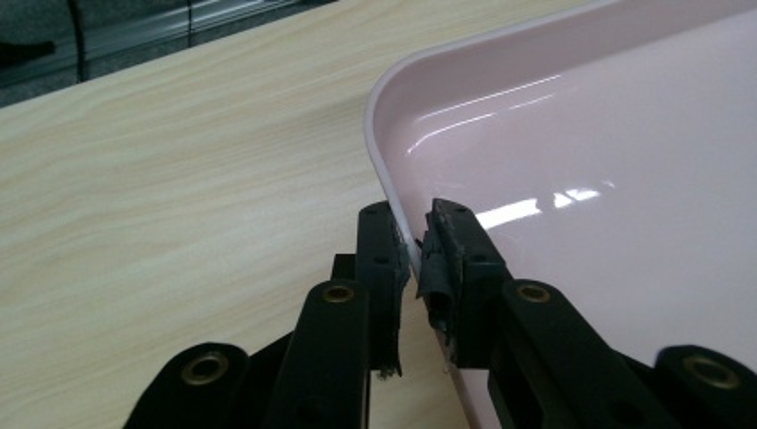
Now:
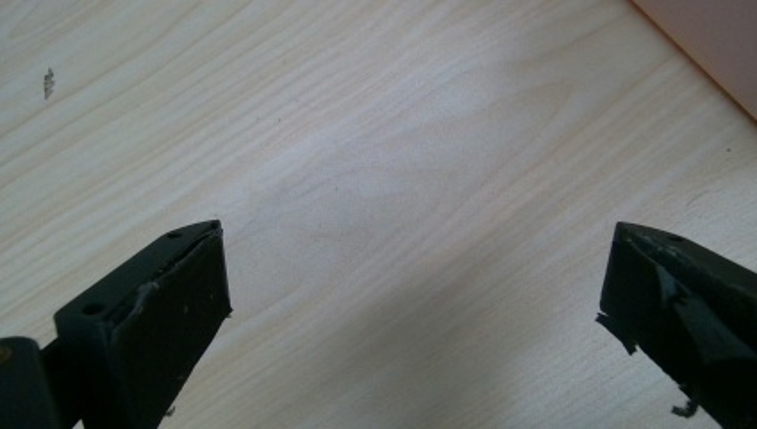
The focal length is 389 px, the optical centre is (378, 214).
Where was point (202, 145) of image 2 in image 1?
out of view
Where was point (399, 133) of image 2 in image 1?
out of view
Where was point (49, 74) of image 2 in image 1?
out of view
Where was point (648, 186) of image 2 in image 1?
out of view
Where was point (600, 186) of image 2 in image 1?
out of view
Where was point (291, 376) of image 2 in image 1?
out of view
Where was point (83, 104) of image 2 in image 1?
out of view
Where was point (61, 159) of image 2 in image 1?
out of view
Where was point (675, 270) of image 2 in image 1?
on the gripper
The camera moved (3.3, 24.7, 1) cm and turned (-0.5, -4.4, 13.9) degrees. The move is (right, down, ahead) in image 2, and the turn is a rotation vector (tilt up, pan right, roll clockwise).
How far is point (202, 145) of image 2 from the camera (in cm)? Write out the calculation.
Same point in image 1: out of view, so can't triangulate
Depth ≈ 16.7 cm
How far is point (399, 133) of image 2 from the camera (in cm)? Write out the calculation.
Same point in image 1: out of view, so can't triangulate
Depth ≈ 15.5 cm
